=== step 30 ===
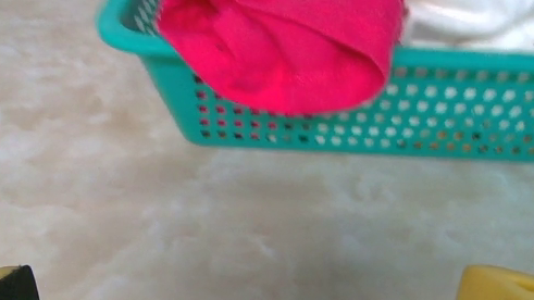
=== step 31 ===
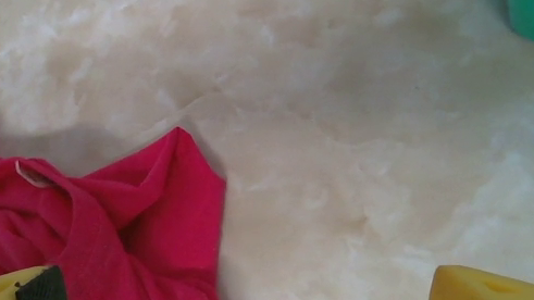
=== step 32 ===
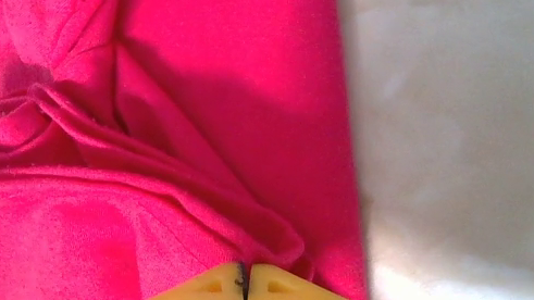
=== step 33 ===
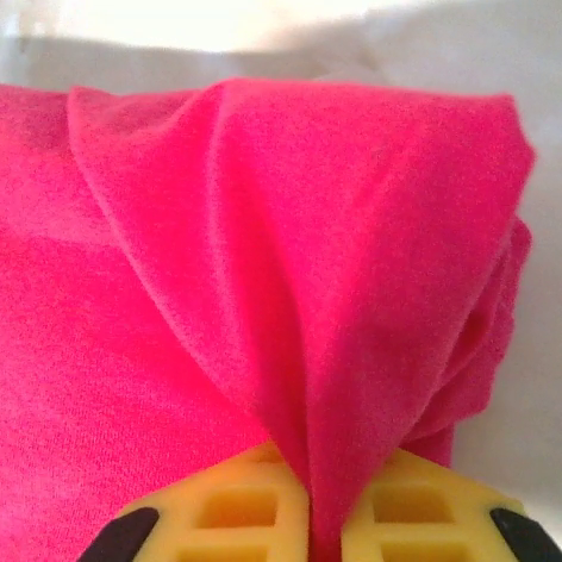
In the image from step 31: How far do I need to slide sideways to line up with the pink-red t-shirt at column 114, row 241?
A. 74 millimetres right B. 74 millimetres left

B

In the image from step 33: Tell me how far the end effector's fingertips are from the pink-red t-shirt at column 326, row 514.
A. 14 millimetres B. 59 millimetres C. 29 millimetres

C

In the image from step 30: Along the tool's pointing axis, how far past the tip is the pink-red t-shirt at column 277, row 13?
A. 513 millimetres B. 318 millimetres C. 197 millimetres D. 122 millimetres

D

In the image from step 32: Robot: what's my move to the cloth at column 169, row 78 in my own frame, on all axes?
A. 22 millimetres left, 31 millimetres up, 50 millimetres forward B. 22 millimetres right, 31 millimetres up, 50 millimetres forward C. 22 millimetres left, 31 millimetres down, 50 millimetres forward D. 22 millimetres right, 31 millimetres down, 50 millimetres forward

A

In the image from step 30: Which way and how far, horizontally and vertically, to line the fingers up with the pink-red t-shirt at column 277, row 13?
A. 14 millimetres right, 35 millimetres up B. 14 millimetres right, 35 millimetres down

A

